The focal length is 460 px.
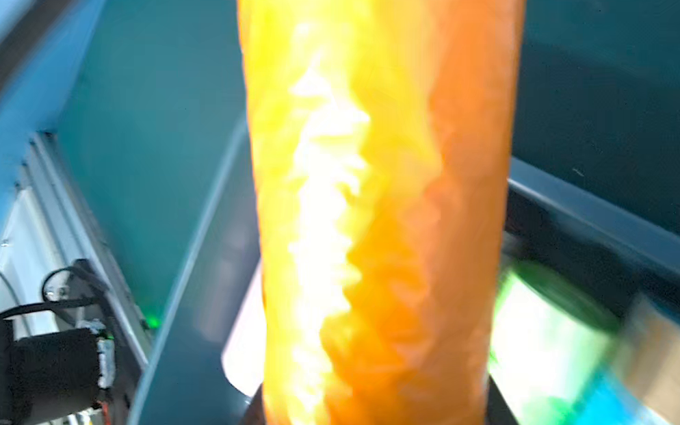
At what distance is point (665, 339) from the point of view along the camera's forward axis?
0.143 metres

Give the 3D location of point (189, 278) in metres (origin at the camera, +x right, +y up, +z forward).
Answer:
(-0.080, -0.031, 0.252)

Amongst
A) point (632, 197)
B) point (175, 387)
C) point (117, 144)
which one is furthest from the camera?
point (117, 144)

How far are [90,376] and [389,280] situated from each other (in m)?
0.406

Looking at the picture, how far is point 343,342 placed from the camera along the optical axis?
0.065 meters

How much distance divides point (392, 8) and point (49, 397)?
419 millimetres

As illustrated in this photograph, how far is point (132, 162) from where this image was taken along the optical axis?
434mm

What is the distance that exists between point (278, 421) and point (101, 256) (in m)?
0.439

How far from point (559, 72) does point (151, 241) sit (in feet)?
1.117

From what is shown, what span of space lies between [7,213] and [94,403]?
1.182 ft

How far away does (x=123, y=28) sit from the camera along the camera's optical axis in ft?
1.520

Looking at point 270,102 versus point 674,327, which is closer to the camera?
point 270,102

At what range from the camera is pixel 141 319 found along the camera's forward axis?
0.412 metres

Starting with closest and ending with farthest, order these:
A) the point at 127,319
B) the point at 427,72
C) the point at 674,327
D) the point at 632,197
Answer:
the point at 427,72 → the point at 674,327 → the point at 632,197 → the point at 127,319

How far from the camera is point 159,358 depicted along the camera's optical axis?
0.863 ft

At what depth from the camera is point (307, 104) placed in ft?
0.197

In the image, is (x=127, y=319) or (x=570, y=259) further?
(x=127, y=319)

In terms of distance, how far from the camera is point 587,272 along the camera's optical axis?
193mm

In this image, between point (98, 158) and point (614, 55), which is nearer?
point (614, 55)

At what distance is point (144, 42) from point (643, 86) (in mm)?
416

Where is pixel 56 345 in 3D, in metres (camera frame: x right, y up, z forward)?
(-0.224, -0.095, 0.385)

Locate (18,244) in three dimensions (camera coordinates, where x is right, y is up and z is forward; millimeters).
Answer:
(-395, -33, 586)

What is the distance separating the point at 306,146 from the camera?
0.061 m
